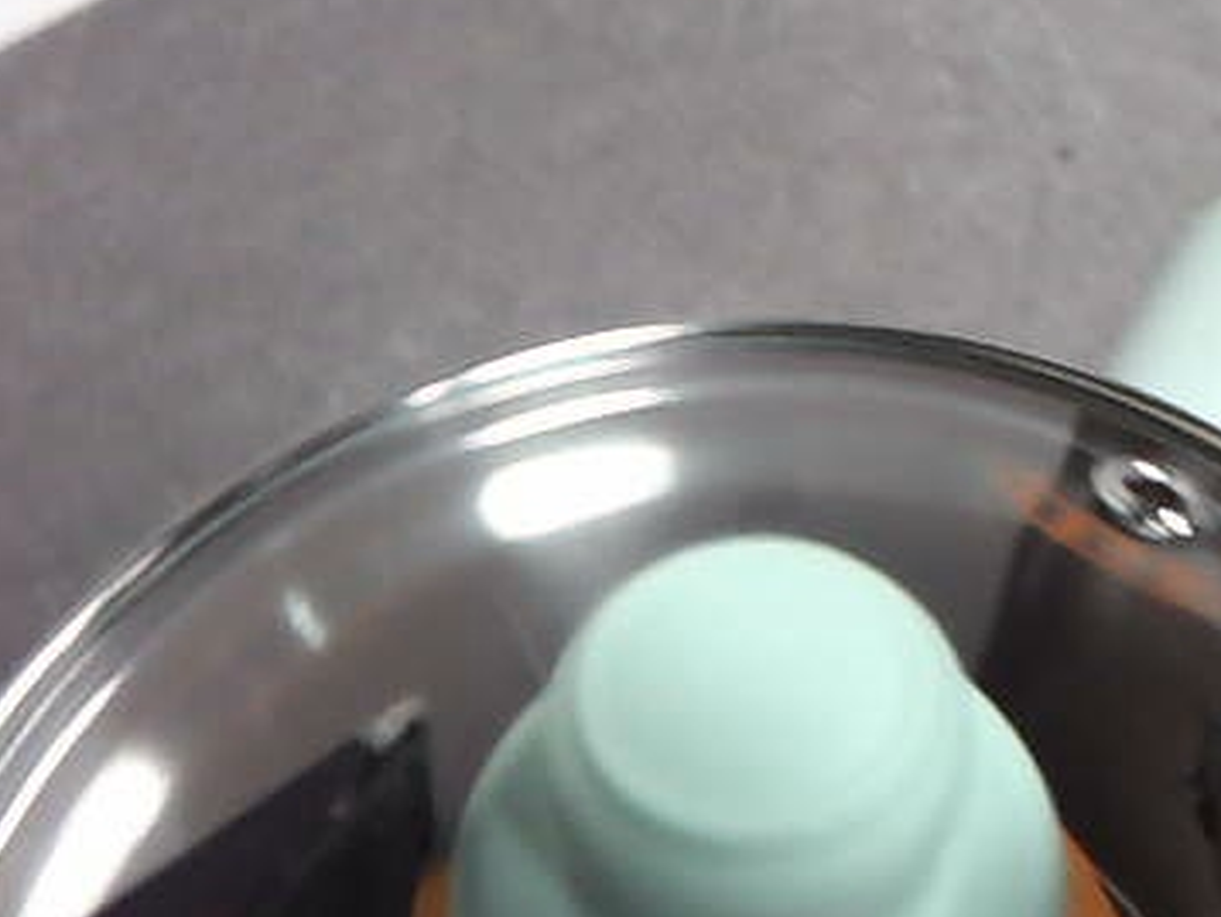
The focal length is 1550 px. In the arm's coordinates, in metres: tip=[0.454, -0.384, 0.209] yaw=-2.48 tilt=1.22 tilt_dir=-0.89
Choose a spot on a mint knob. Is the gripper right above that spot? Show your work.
Mint knob: at (750, 846)
Going straight down, the gripper lands at: (832, 758)
Offset right in the picture ~ -0.004 m
Offset up in the picture ~ -0.016 m
Picture right, in the arm's axes = (cos(yaw), sin(yaw)) = (cos(-2.48), sin(-2.48)) = (-0.789, -0.614)
Picture up, in the arm's axes = (-sin(yaw), cos(yaw)) = (0.614, -0.789)
Move = offset right * picture right + offset up * picture up = -0.004 * (-0.789, -0.614) + (-0.016) * (0.614, -0.789) = (-0.007, 0.015) m
Goal = tip + move = (0.454, -0.384) + (-0.007, 0.015) = (0.447, -0.369) m
Length of the move = sqrt((-0.007)**2 + 0.015**2) = 0.017 m
Lined up (within 0.02 m)? 0.017 < 0.02, so yes
